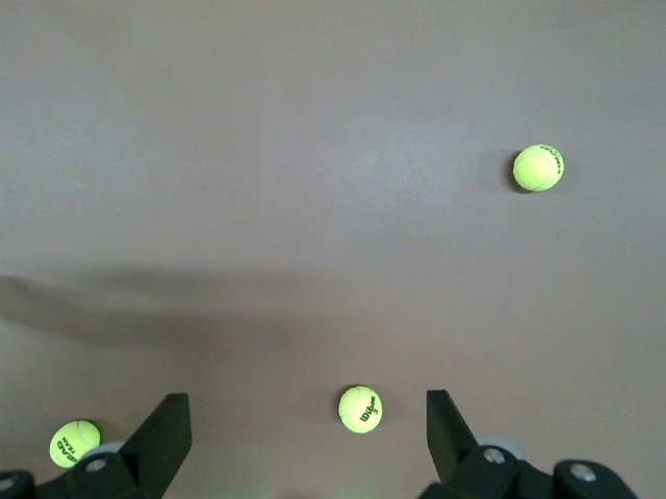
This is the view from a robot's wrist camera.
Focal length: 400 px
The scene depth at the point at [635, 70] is 23.8 in.
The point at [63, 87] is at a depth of 24.3 in.
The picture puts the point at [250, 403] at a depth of 26.4 in.
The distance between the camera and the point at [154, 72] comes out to 24.2 in.
